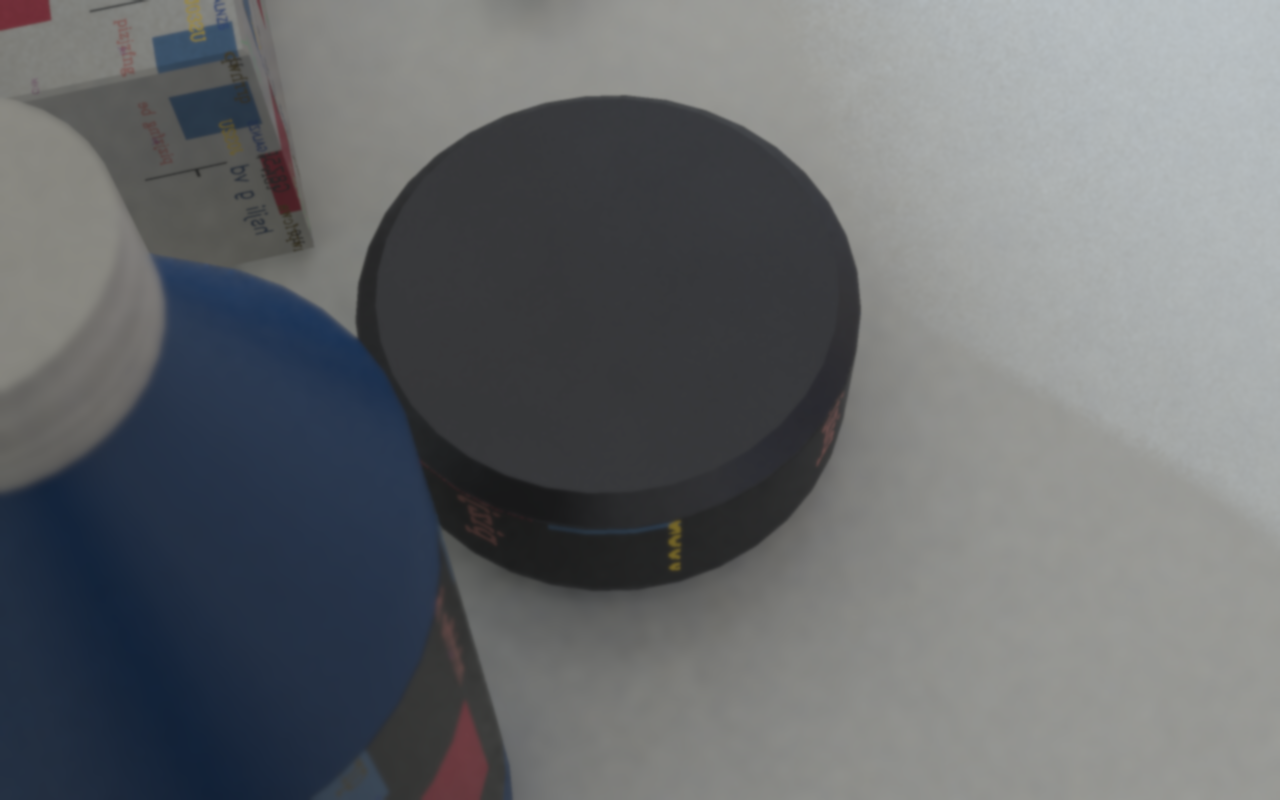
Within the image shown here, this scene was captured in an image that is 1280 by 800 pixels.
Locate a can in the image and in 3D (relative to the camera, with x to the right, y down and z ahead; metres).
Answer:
(613, 338), at (-0.004, -0.010, 0.276)

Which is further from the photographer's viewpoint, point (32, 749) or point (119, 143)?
point (119, 143)

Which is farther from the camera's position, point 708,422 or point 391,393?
point 708,422

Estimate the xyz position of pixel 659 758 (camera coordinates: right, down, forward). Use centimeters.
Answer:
(0.3, 5.9, 27.8)

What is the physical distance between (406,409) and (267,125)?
0.195 feet

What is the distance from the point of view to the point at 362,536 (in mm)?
165

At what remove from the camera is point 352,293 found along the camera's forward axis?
322 mm

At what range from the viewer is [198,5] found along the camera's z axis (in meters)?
0.280

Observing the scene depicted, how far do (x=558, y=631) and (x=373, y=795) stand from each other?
100 mm

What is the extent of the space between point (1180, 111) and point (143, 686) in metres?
0.256

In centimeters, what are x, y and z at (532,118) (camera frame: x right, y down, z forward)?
(-1.9, -5.0, 29.7)

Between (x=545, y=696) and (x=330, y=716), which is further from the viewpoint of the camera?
(x=545, y=696)

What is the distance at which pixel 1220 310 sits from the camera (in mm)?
317

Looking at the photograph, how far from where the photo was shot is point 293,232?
1.050ft

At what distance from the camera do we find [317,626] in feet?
0.528

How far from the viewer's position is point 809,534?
29.7 centimetres

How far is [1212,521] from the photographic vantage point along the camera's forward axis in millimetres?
297

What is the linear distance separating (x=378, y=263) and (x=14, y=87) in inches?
2.53
